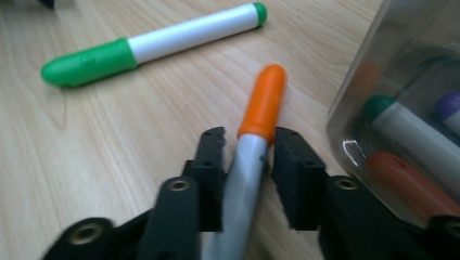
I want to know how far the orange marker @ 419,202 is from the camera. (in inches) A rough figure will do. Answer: 3 in
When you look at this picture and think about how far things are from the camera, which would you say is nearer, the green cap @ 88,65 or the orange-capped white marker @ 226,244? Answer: The orange-capped white marker
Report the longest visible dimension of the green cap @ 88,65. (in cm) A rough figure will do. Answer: 5 cm
